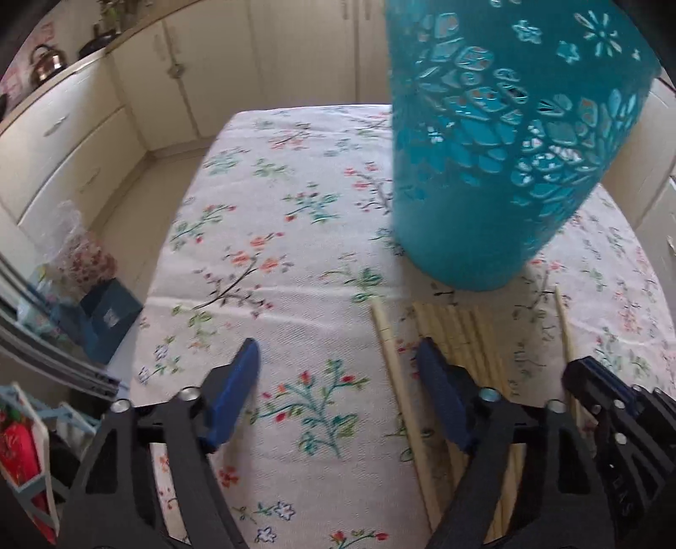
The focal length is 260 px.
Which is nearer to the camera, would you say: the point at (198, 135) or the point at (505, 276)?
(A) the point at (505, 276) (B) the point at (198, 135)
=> A
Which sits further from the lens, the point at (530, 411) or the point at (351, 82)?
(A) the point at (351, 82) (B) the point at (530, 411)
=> A
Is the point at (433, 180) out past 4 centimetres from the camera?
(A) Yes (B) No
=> A
